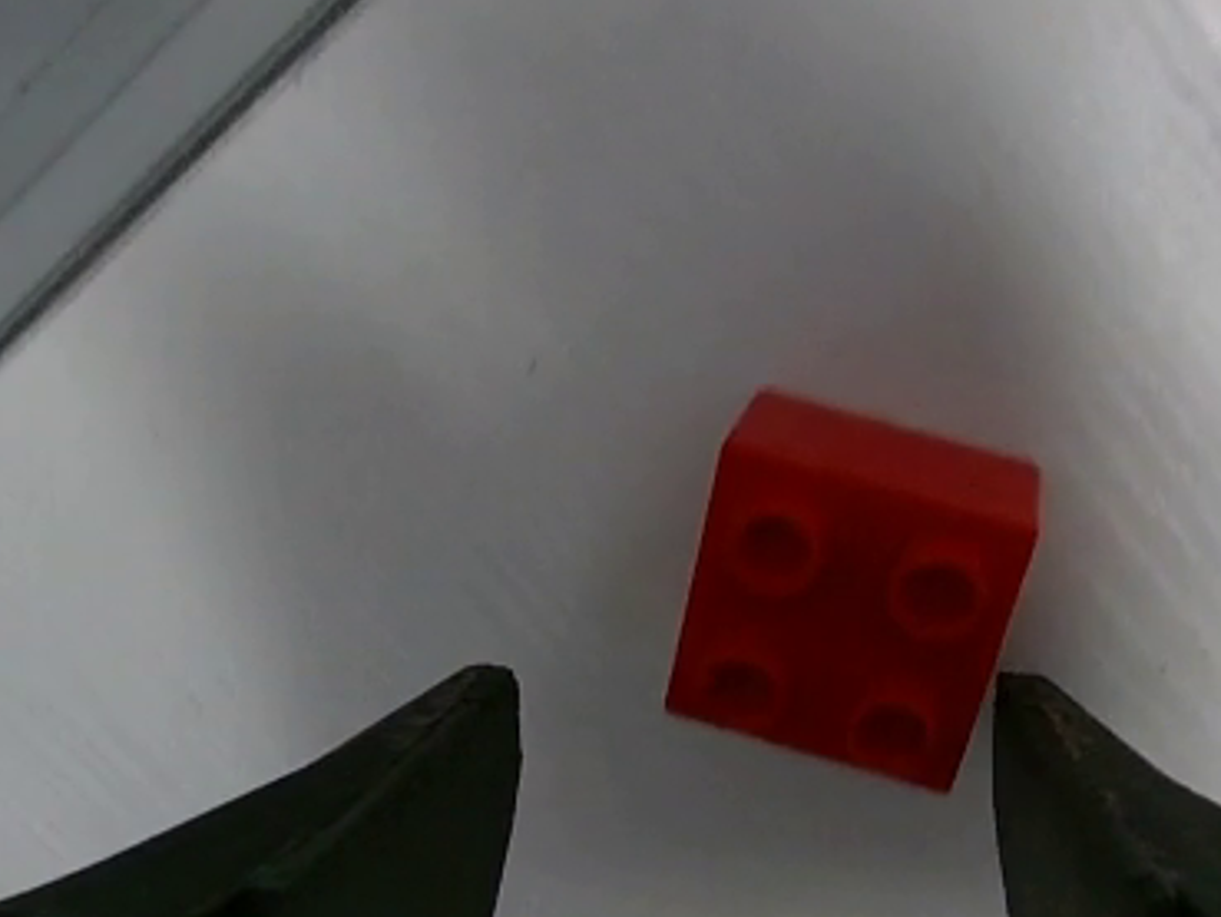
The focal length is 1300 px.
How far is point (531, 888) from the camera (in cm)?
17.5
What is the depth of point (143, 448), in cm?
15.9
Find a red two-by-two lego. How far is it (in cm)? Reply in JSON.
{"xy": [855, 587], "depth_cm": 12.7}
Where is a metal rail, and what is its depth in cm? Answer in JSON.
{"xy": [127, 84], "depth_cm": 14.5}
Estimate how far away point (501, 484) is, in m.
0.15
